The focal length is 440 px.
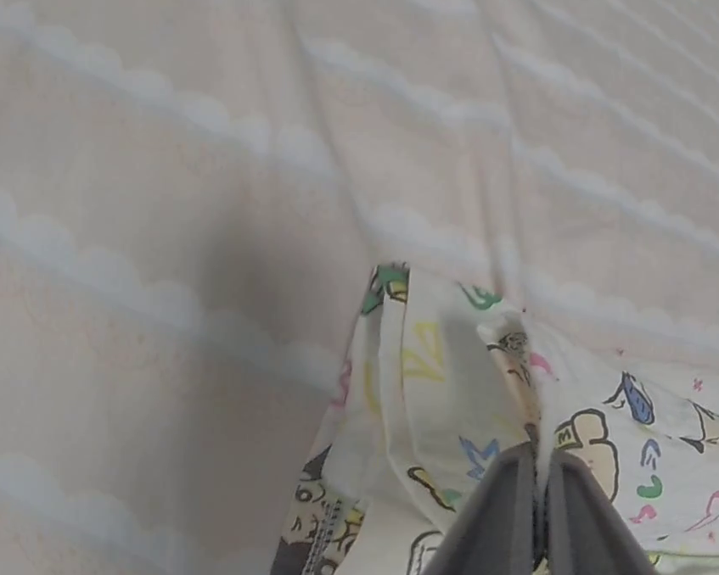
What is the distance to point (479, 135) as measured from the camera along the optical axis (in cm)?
21.8

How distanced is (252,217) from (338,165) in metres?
0.043

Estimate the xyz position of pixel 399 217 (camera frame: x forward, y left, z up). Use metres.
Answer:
(0.197, -0.017, 0.031)

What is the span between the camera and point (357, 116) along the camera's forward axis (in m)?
0.207

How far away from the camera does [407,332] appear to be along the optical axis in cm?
15.8

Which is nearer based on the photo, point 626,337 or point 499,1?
point 626,337

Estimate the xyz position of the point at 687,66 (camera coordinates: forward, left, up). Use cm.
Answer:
(30.9, -30.4, 21.7)

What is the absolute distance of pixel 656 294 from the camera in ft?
0.716

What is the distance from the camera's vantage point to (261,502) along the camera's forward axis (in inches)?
6.20

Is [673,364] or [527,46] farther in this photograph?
[527,46]

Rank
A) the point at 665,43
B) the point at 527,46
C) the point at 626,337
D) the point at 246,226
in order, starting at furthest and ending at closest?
the point at 665,43 → the point at 527,46 → the point at 626,337 → the point at 246,226

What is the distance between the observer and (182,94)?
191 millimetres

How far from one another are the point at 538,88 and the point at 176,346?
0.239 meters

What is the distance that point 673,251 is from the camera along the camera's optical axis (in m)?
0.231

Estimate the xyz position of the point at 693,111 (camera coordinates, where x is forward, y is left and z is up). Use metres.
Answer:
(0.286, -0.283, 0.154)

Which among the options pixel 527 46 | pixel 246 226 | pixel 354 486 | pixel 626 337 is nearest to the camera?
pixel 354 486

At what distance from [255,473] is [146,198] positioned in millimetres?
109

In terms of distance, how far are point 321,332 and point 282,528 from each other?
7.3 cm

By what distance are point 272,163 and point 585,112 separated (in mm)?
201

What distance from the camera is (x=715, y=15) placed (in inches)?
14.91

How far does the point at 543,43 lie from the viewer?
0.840 ft

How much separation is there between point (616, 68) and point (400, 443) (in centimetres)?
31.5

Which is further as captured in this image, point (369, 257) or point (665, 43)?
point (665, 43)
